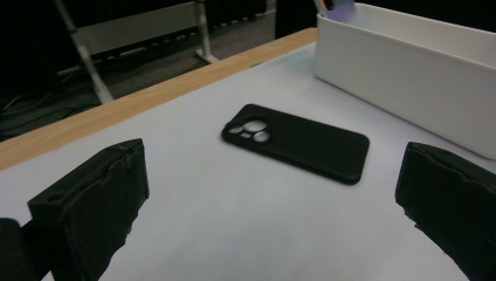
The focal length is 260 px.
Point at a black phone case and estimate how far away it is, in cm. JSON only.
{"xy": [325, 149], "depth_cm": 28.1}
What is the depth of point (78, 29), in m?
1.339
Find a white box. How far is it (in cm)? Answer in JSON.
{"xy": [412, 62], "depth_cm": 28.3}
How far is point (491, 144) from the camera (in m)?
0.262
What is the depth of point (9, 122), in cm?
140.8
